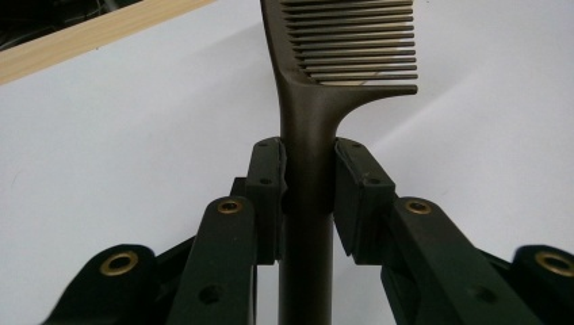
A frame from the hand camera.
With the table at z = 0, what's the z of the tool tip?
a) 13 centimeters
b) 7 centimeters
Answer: b)
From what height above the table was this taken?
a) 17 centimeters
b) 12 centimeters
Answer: a)
